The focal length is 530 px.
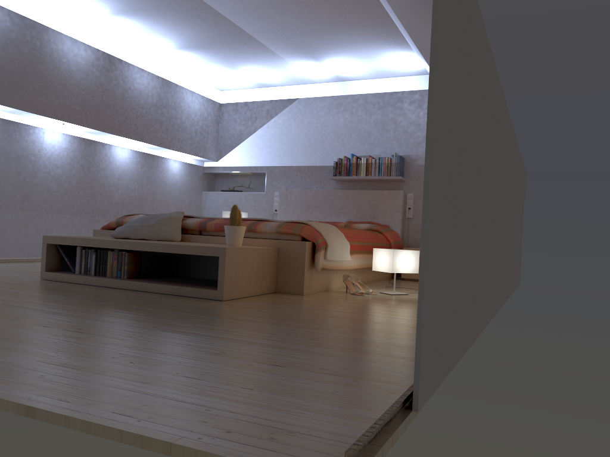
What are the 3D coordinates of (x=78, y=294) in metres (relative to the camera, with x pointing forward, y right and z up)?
(2.98, -1.28, -0.37)

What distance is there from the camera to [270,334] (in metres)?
2.08

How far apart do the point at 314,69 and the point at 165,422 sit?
18.7 ft

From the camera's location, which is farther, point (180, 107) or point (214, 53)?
point (180, 107)

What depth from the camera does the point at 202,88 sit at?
7077mm

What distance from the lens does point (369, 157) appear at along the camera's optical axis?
20.8ft

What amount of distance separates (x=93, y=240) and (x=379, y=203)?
12.2 feet

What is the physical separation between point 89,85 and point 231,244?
9.83 ft

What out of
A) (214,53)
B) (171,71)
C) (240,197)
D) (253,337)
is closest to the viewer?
(253,337)

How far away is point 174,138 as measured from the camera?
6.60 meters

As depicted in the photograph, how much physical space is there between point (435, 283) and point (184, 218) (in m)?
3.08

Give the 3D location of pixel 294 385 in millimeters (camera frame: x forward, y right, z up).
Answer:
(1394, -27, -414)

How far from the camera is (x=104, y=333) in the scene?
1.94 metres

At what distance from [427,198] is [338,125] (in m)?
5.62

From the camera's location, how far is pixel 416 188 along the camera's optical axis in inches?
247

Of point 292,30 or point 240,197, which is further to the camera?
point 240,197

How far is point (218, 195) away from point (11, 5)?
3.48m

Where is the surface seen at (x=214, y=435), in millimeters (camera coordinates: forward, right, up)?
(1023, -175, -401)

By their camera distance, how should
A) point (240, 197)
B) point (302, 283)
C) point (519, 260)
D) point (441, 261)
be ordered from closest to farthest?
point (441, 261) → point (302, 283) → point (519, 260) → point (240, 197)

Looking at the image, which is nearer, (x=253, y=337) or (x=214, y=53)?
(x=253, y=337)

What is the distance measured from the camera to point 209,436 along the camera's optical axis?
1.02 meters

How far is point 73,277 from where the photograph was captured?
138 inches

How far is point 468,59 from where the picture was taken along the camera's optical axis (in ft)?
5.57
